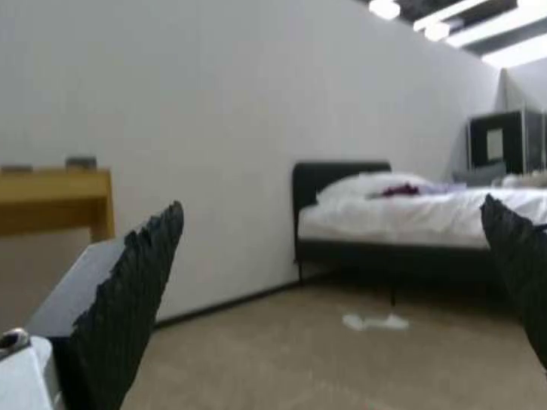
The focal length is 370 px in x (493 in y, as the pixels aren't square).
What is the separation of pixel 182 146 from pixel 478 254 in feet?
6.420

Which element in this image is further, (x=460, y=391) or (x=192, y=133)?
(x=192, y=133)

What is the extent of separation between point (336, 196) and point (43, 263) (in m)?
2.067

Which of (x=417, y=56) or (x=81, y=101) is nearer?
(x=81, y=101)

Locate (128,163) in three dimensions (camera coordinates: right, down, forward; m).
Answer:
(-0.904, -0.196, 2.404)

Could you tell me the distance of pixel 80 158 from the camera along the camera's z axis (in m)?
2.116

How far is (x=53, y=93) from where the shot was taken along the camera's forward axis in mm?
2186

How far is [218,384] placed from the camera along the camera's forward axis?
164.2 centimetres

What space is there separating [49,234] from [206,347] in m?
0.998

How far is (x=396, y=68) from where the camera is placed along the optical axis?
4225 millimetres

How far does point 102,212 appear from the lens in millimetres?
1978

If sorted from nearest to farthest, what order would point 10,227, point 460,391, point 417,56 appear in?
point 460,391
point 10,227
point 417,56

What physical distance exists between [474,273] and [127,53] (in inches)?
92.17

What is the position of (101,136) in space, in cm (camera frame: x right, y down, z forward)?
(-103.1, -31.2, 232.2)

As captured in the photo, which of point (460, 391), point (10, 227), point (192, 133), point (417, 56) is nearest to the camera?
point (460, 391)

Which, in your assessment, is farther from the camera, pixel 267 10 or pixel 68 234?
pixel 267 10

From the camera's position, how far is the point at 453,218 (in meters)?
2.062

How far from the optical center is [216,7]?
9.335 ft

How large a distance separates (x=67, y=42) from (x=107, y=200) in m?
0.848

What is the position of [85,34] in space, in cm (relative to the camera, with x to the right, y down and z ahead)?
(-110.9, -76.2, 230.1)

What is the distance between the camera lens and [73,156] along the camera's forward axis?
2.226 m

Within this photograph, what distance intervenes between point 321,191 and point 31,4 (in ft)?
7.354

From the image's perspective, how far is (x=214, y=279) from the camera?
2.704 m
